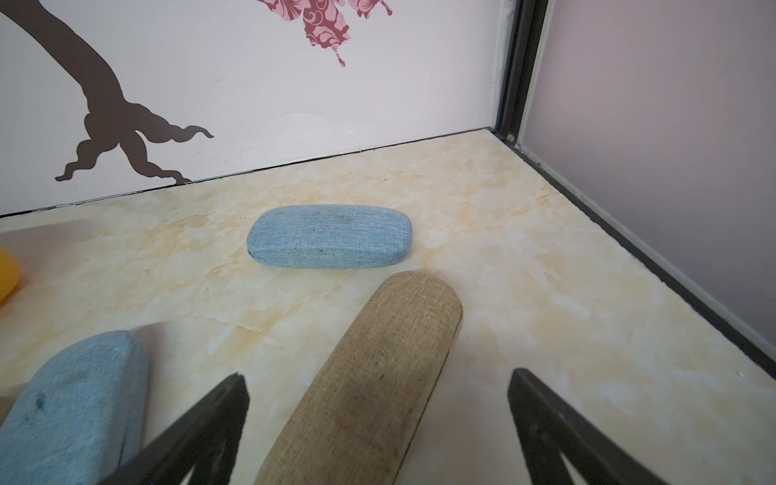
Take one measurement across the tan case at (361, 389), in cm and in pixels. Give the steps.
True size ≈ 6.4 cm
Endpoints: (322, 367), (419, 423)
Apparent size = √((419 − 322)² + (423 − 367)²) = 112 px
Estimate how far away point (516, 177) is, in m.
0.375
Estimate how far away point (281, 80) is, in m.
0.404
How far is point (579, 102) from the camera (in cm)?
34.9
